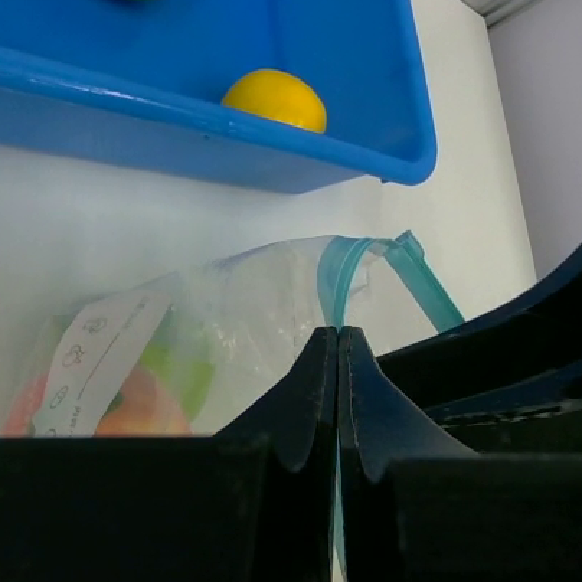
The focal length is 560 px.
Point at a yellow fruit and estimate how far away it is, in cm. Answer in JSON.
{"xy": [274, 95], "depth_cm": 39.5}
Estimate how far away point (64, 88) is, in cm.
23.8
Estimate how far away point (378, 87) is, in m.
0.45
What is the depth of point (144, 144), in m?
0.34
